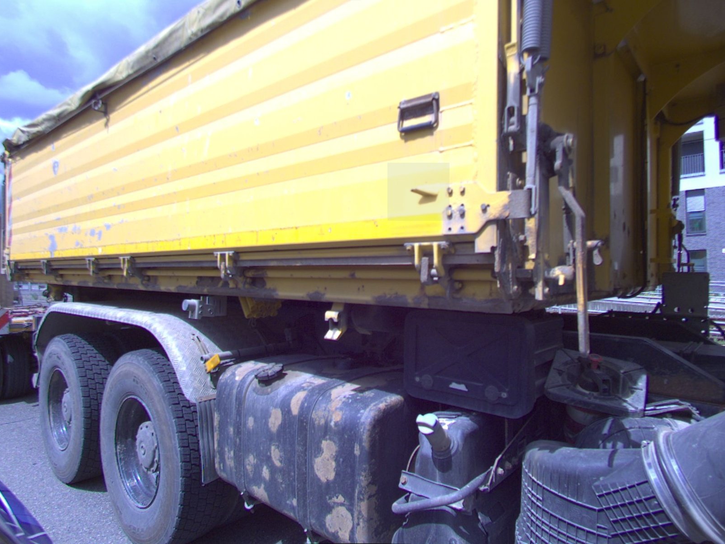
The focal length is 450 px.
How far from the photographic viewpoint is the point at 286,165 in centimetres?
191

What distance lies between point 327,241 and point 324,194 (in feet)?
1.28

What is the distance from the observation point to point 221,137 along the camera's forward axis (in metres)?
1.56

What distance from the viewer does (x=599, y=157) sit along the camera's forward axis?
115 centimetres

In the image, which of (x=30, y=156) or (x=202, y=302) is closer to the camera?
(x=202, y=302)

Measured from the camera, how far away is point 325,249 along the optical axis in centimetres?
151

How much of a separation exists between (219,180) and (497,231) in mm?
1402

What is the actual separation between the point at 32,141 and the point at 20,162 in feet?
1.25

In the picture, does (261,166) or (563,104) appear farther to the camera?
(261,166)

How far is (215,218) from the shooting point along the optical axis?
2087mm

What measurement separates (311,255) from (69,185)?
7.61ft

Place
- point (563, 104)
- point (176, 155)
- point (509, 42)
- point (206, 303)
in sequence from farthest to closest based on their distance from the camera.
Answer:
point (206, 303) → point (176, 155) → point (563, 104) → point (509, 42)

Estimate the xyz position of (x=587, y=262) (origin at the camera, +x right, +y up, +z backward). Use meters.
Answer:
(0.60, 0.03, -1.23)

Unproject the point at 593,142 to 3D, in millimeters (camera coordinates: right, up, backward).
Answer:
(633, 348, -1248)

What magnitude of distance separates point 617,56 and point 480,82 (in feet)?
1.31

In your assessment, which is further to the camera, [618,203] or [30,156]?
[30,156]

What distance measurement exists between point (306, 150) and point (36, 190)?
281 cm

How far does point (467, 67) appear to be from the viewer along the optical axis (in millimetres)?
1151

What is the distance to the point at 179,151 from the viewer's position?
1.74 meters

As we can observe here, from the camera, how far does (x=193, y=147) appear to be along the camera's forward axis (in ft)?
5.45

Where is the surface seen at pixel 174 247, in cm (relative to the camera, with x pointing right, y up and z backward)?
(-100, 12, -238)

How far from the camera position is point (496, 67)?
1.08 metres

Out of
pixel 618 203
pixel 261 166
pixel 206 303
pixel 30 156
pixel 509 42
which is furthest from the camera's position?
pixel 30 156
